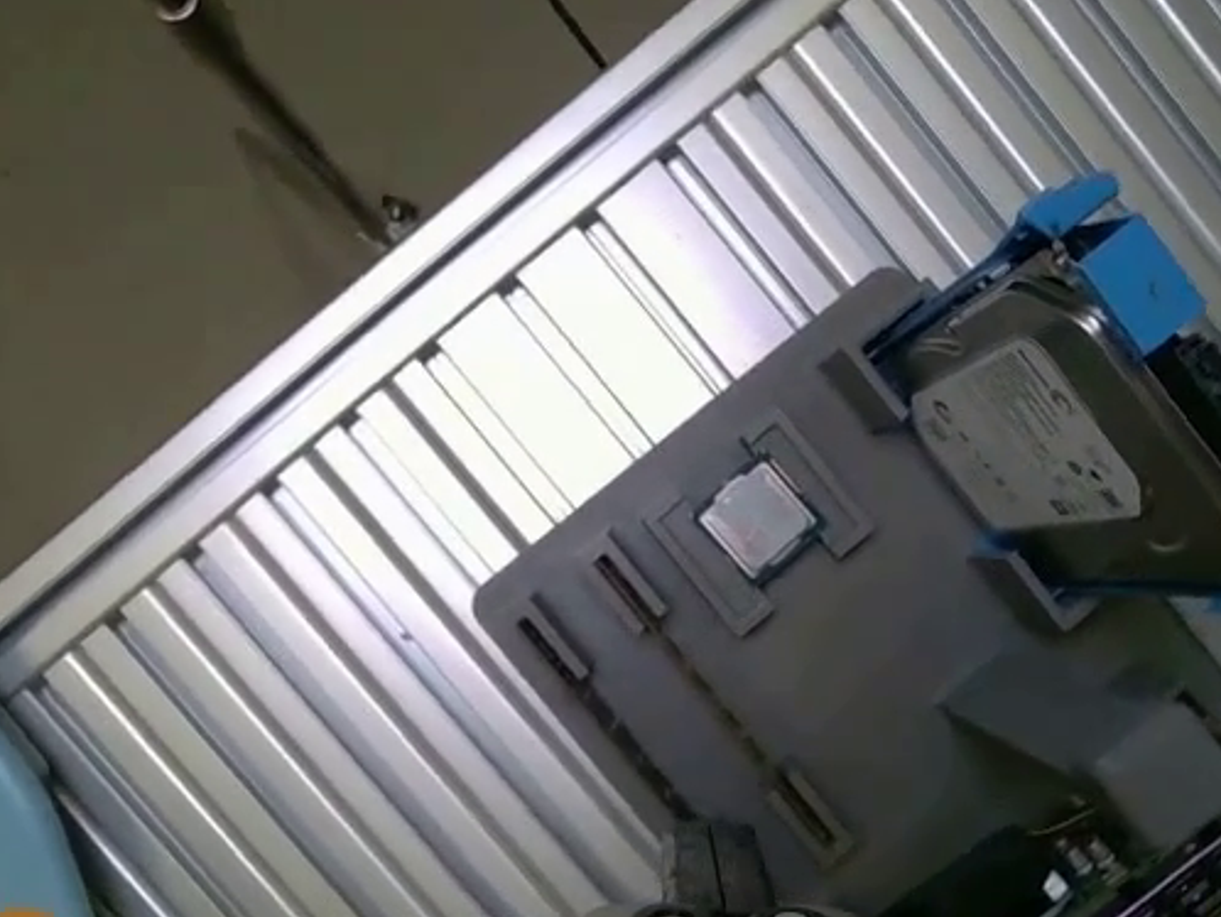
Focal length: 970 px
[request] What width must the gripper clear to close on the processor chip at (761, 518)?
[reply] The processor chip at (761, 518) is approximately 3.3 cm in width.
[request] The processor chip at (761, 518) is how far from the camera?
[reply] The camera sees the processor chip at (761, 518) at a depth of 35.4 cm.
